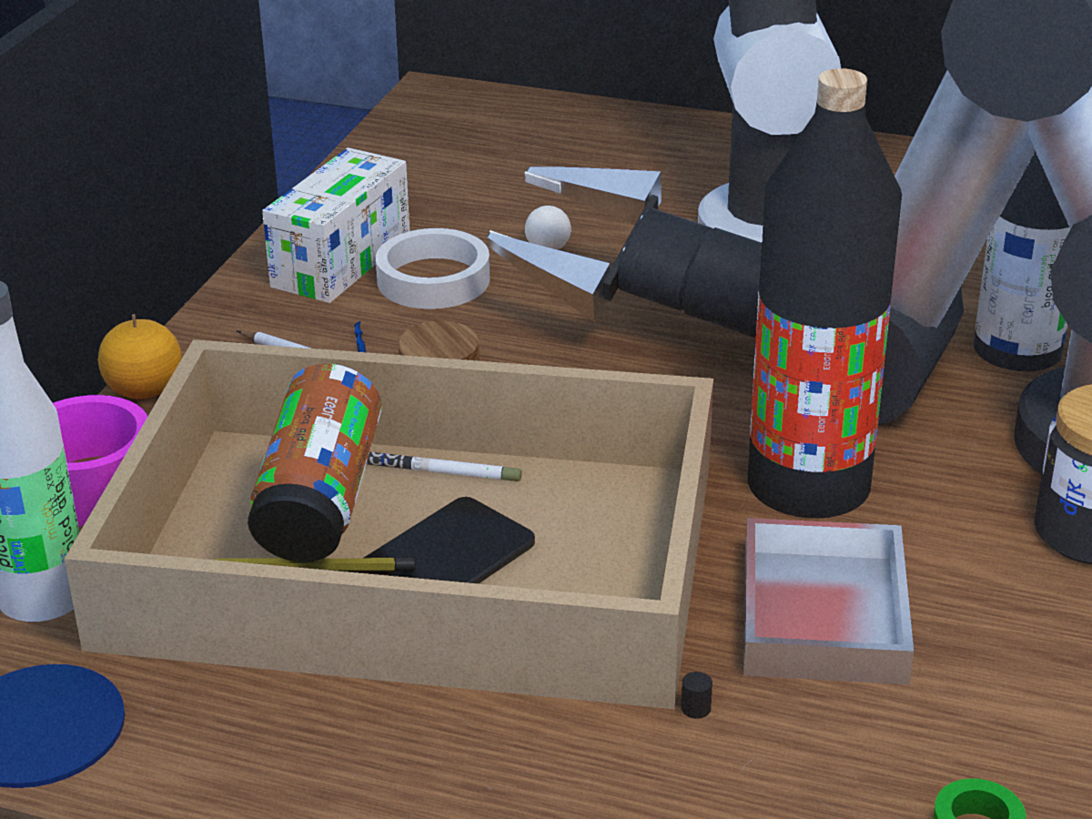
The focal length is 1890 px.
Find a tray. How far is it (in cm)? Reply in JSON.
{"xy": [826, 601], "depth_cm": 123.7}
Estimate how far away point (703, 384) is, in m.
1.323
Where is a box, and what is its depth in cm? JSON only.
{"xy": [335, 224], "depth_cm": 154.4}
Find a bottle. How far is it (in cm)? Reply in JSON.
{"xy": [824, 309], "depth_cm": 122.4}
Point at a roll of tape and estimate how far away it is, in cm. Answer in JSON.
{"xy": [432, 287], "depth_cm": 154.8}
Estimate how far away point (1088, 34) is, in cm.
117.5
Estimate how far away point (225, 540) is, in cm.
129.8
